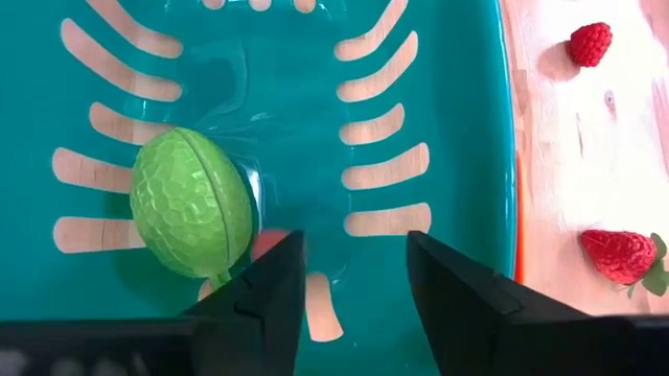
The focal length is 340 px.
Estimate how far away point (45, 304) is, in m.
0.106
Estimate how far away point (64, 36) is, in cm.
13.0
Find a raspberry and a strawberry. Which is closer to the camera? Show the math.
Raspberry: at (591, 44), depth ≈ 21.9 cm
Strawberry: at (622, 256), depth ≈ 19.3 cm
Depths: 19.3 < 21.9
Answer: strawberry
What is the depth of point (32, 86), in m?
0.114
